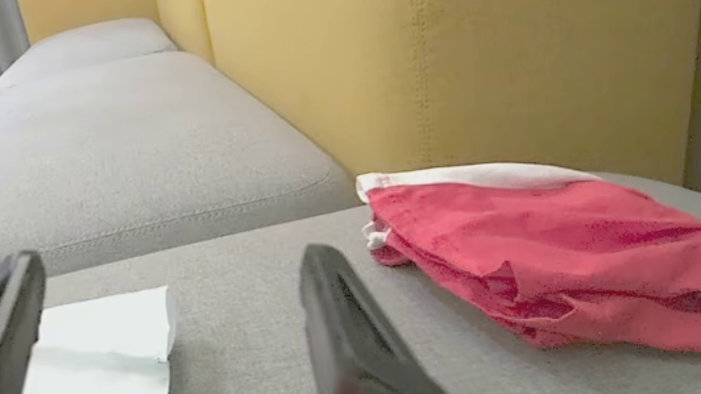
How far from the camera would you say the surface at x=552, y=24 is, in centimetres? 66.1
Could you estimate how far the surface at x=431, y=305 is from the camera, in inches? 15.0
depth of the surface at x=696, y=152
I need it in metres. 0.794
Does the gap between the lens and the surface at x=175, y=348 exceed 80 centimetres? No.
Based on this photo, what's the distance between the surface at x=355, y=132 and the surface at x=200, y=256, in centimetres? 33.9
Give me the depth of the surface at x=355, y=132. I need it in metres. 0.765
